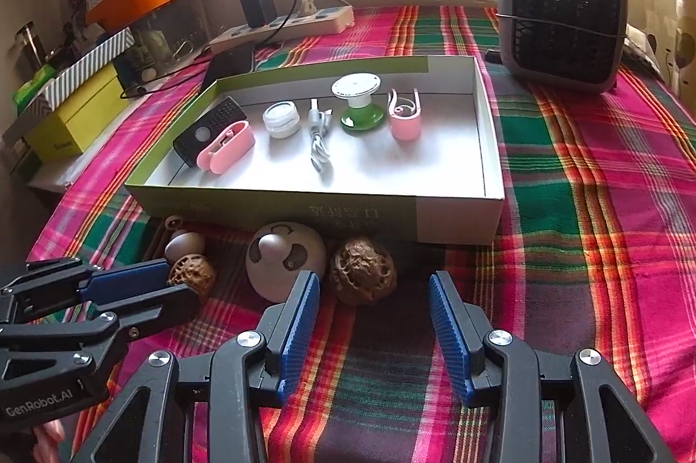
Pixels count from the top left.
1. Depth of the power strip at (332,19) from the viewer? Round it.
Approximately 38cm.
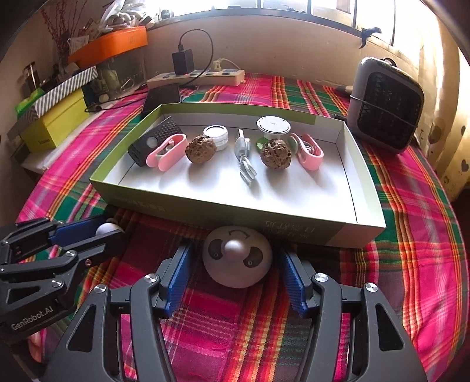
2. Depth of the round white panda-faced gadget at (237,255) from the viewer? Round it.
Approximately 10cm.
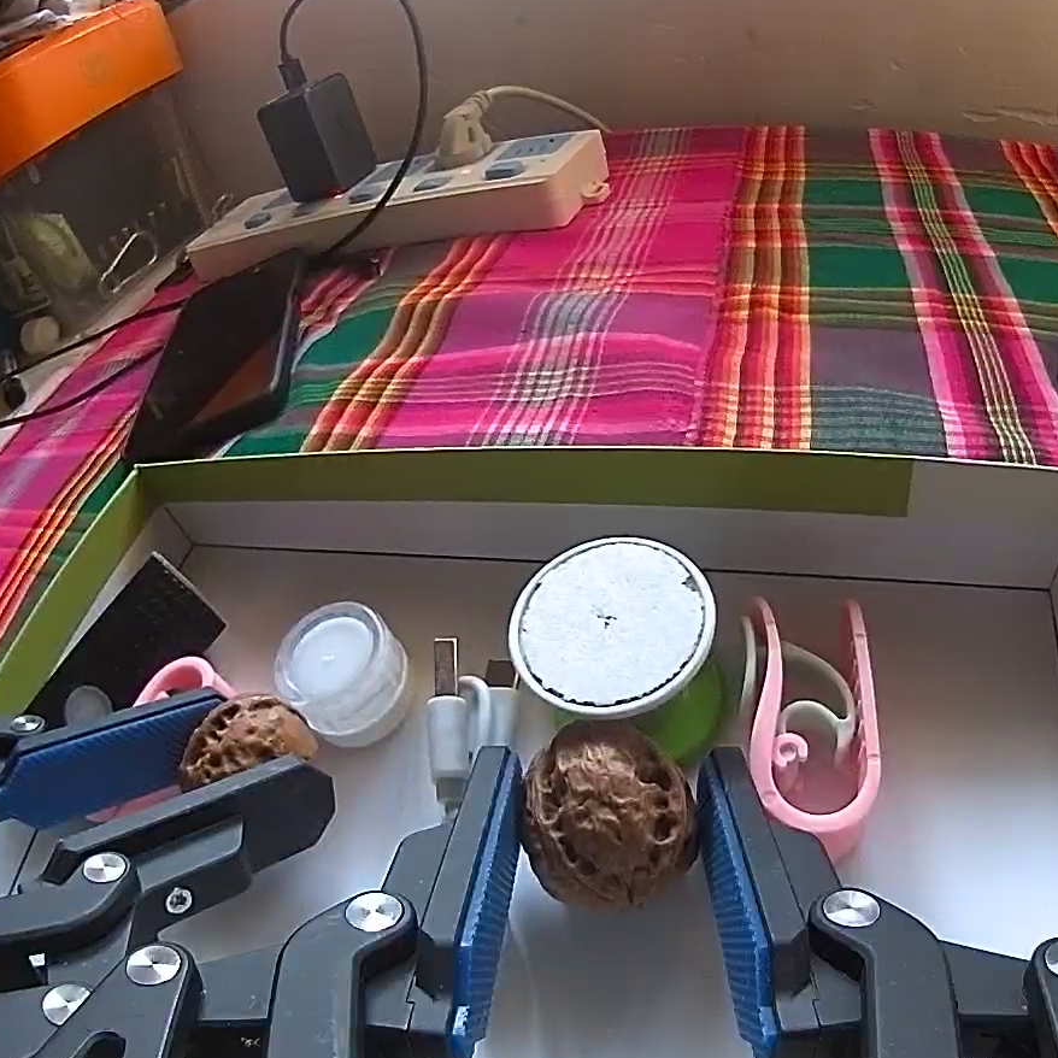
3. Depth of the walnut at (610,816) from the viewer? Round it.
Approximately 10cm.
